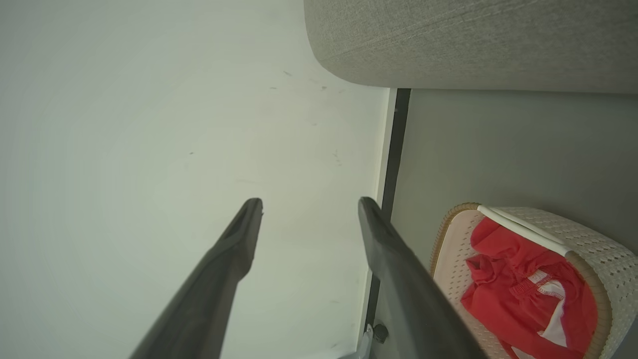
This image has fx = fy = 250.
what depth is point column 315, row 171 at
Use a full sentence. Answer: From where the picture was taken, point column 315, row 171 is about 701 millimeters away.
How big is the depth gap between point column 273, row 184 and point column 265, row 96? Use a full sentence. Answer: With point column 265, row 96 set to zero depth, point column 273, row 184 sits at 103 millimeters.
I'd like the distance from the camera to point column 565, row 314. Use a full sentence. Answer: The range from the camera to point column 565, row 314 is 315 millimeters.
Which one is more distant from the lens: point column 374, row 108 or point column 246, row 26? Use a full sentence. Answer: Between point column 374, row 108 and point column 246, row 26, the one lying at greater depth is point column 374, row 108.
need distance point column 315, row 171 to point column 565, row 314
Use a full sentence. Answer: The direct distance between point column 315, row 171 and point column 565, row 314 works out to 580 millimeters.
